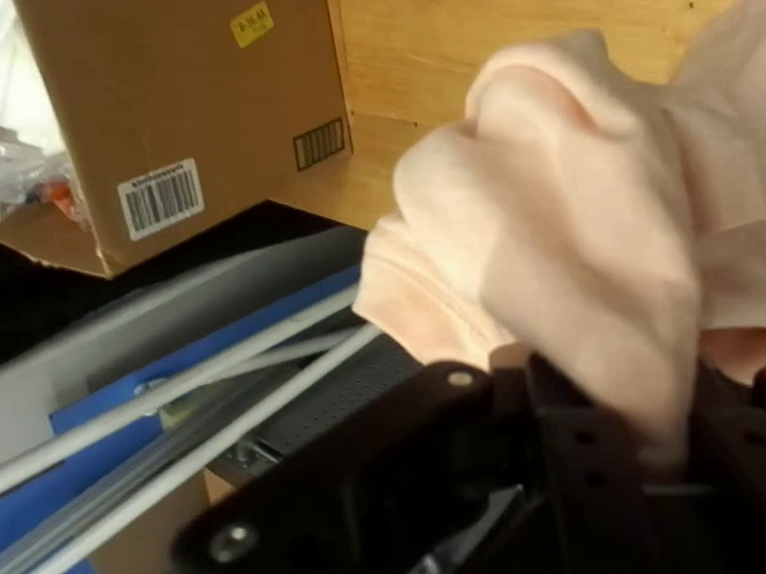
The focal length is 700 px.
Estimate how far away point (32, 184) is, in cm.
72.1
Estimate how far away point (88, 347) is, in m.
1.365
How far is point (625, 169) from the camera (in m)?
0.136
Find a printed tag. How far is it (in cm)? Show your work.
Pixel: (159, 196)
Edge pixels: (124, 214), (199, 185)
Size in the image = √((199 - 124)² + (214 - 185)²) = 80 px
Physical size ≈ 7.2 cm
Distance from the camera = focal length × physical size / size in the image = 700 × 7.2 / 80 = 63.0 cm
